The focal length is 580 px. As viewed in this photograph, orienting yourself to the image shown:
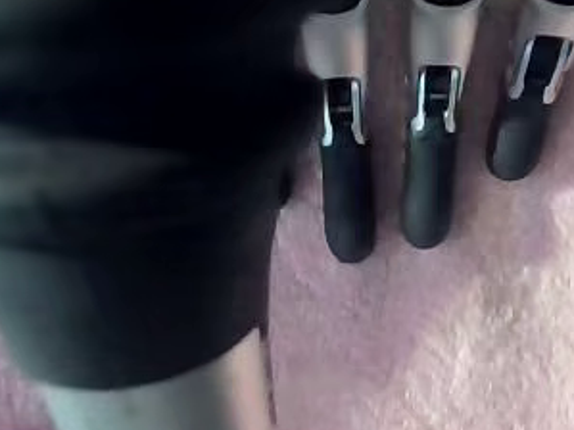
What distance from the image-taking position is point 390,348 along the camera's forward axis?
16.1 cm

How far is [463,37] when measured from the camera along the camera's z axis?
11.5 cm

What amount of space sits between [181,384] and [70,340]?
1.2 cm

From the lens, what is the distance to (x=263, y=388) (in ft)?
0.236

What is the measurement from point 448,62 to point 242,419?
84mm

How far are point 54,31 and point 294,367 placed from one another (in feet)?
0.442

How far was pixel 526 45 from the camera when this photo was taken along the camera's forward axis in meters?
0.113

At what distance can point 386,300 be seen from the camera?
157 mm

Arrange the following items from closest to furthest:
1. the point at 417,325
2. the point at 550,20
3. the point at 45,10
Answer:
the point at 45,10, the point at 550,20, the point at 417,325

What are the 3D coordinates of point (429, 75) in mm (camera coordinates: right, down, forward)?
(30, -29, 121)

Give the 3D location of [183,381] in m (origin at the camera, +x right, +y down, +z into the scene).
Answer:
(-0.011, 0.018, 0.062)

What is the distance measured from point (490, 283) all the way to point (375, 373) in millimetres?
43

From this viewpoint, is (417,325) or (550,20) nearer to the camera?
(550,20)

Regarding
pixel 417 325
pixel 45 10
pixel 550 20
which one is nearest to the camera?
pixel 45 10

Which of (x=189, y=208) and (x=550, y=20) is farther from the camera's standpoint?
(x=550, y=20)

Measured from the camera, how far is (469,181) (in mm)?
141

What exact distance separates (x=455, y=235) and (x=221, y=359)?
0.322ft

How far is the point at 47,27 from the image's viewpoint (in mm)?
47

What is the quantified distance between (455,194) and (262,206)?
91mm

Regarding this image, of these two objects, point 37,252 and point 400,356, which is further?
point 400,356

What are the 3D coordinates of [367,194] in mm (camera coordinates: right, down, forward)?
(20, -5, 140)

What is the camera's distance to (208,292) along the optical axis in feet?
0.200

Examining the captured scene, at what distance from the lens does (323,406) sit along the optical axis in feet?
0.558
